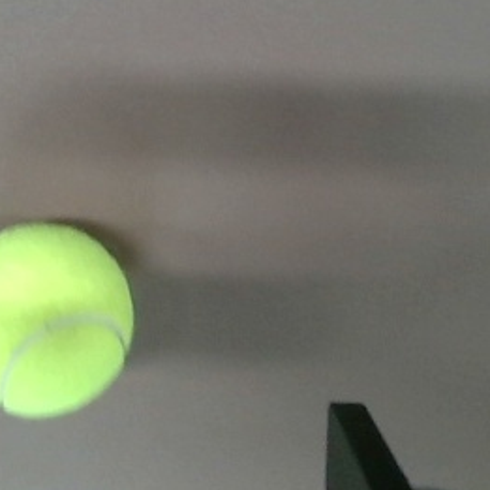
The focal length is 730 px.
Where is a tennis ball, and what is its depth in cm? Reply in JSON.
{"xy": [40, 310], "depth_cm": 23.0}
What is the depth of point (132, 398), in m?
0.303
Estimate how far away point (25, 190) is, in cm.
27.6
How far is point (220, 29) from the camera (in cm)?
26.0
